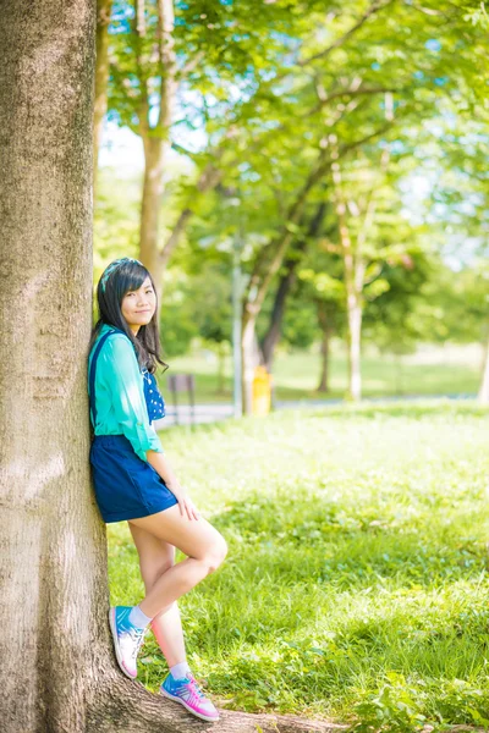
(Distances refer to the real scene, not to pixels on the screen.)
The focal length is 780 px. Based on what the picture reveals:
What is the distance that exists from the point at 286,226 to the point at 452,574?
1212cm

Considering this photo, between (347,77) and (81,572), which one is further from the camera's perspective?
(347,77)

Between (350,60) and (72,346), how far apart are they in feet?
33.5

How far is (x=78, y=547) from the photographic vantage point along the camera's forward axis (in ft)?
10.6

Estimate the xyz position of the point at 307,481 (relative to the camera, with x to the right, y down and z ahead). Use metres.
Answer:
(0.65, 1.20, 8.12)

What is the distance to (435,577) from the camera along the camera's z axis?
16.6 feet

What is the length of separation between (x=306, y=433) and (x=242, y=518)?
522 centimetres

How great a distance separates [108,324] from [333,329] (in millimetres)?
29280

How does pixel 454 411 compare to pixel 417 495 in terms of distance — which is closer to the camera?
pixel 417 495

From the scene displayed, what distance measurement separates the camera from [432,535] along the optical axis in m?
6.18

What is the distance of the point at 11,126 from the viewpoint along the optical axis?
3.12 metres

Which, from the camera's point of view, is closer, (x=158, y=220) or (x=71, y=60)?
(x=71, y=60)

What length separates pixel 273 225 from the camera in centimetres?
1956

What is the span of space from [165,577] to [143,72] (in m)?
6.58

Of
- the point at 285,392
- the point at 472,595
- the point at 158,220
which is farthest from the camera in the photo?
the point at 285,392

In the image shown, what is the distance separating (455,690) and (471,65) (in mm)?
6108

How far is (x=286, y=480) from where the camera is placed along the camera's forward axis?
8188 millimetres

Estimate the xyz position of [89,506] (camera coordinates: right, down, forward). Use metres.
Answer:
(-0.66, 0.59, 3.31)

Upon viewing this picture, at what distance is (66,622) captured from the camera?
3.17 meters

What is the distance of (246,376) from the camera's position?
17031 mm

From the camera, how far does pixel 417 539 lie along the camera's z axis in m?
6.08

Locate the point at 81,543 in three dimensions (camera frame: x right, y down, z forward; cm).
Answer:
(-68, 73, 325)

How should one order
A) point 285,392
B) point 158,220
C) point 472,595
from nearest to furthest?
point 472,595 < point 158,220 < point 285,392
